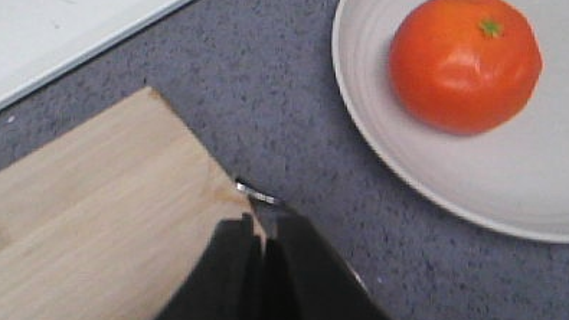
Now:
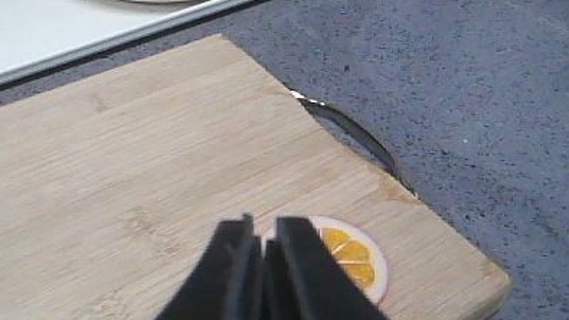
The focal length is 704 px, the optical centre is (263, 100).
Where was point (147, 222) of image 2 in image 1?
out of view
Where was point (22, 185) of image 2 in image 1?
out of view
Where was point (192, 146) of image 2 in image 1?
[121, 307]
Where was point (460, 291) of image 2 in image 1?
out of view
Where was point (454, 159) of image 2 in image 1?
[437, 278]
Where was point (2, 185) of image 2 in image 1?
out of view
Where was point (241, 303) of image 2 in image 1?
on the gripper
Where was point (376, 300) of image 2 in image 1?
out of view
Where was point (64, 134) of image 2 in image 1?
out of view
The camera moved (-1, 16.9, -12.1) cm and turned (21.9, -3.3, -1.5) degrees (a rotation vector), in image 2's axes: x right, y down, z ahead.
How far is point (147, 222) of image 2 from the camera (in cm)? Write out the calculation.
Match in image 1: out of view, so can't triangulate
Depth ≈ 32.9 cm
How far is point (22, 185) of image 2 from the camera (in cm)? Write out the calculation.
Match in image 1: out of view, so can't triangulate
Depth ≈ 34.7 cm
